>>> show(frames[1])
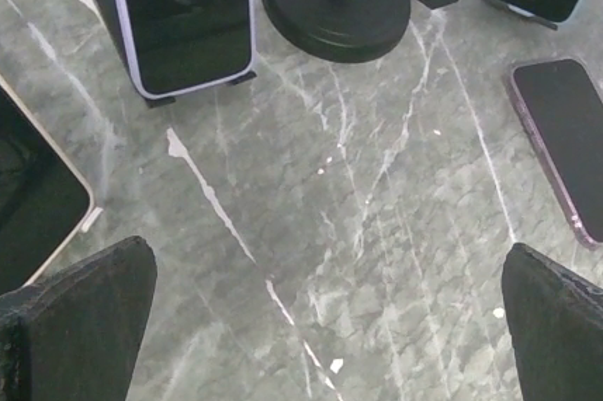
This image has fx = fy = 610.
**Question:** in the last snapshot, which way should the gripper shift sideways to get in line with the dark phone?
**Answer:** right

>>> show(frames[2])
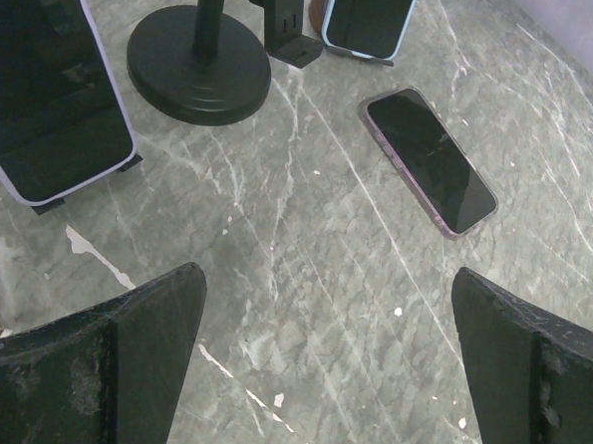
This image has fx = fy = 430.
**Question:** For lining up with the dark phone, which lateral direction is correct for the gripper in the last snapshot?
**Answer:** left

